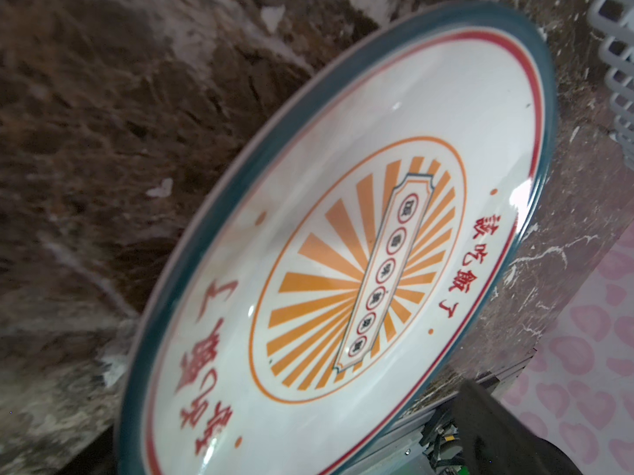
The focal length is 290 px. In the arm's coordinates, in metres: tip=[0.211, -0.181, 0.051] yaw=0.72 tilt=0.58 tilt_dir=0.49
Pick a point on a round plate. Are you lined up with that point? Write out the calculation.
Round plate: pixel (346, 246)
Spot straight below the gripper: (281, 335)
Gap right in the picture ≈ 0.032 m
Gap up in the picture ≈ 0.027 m
Picture right, in the arm's axes = (cos(yaw), sin(yaw)) = (cos(0.72), sin(0.72)) = (0.752, 0.659)
Picture up, in the arm's axes = (-sin(yaw), cos(yaw)) = (-0.659, 0.752)
Move = gap right × picture right + gap up × picture up = 0.032 × (0.752, 0.659) + 0.027 × (-0.659, 0.752) = (0.006, 0.041) m
Target = tip + move = (0.211, -0.181) + (0.006, 0.041) = (0.217, -0.140) m
Distance to move = √(0.006² + 0.041²) = 0.041 m
Lined up (within 0.02 m)? 0.041 ≥ 0.02, so no
